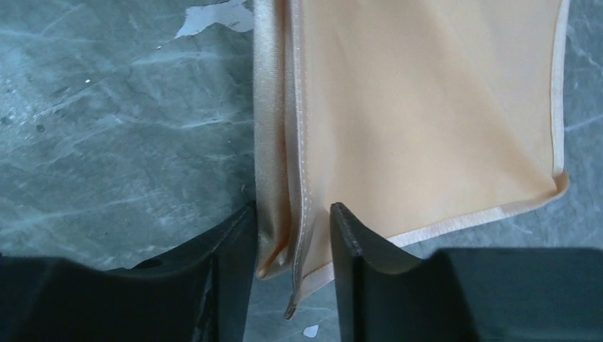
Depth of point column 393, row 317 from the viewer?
I'd estimate 5.4 centimetres.
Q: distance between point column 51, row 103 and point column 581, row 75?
Around 34.3 centimetres, point to point.
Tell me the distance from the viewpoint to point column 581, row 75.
Approximately 24.3 centimetres.
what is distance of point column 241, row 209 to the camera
I'd estimate 13.1 centimetres.
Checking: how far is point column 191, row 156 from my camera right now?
Point column 191, row 156 sits about 13.8 centimetres away.
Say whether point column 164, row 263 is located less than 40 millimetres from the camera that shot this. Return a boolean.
false
